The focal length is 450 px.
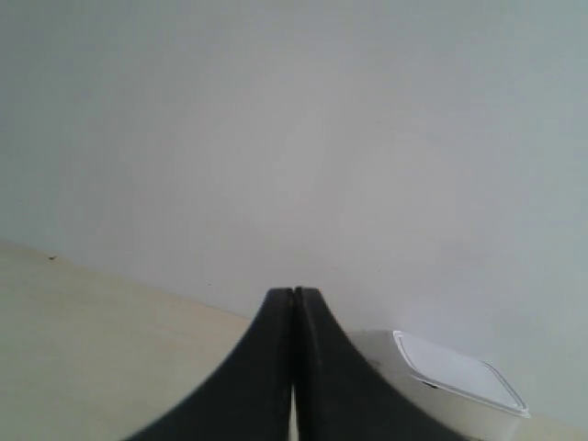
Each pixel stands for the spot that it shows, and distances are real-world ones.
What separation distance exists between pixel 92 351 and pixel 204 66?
371mm

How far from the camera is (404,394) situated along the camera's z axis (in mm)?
608

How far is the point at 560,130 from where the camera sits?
63.0cm

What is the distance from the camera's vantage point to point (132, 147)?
24.58 inches

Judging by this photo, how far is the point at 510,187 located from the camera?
650 mm

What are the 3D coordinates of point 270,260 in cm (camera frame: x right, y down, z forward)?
(-3.2, 9.0, 67.2)

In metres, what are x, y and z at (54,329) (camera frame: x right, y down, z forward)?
(-0.265, 0.144, 0.510)

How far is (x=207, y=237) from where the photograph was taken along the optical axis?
66.0 centimetres

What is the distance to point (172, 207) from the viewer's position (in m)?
0.647

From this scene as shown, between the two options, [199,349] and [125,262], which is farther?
[125,262]

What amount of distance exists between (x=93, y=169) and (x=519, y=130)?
591mm

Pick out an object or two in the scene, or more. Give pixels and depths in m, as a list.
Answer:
- white container (460, 379): 0.628 m
- plain grey-white wall (294, 139): 0.626 m

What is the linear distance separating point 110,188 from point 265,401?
625 mm

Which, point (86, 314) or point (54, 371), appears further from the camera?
point (86, 314)

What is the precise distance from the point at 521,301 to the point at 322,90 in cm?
44.2

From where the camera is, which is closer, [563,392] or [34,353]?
[34,353]

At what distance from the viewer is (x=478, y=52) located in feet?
1.962

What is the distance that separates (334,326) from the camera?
0.095 metres
